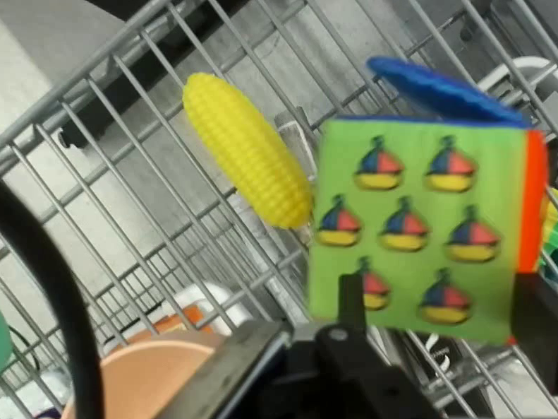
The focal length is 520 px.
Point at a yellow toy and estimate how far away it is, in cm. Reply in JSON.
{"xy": [255, 160], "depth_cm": 25.7}
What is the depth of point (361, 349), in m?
0.12
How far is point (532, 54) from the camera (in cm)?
82.2
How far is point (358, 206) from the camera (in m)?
0.18
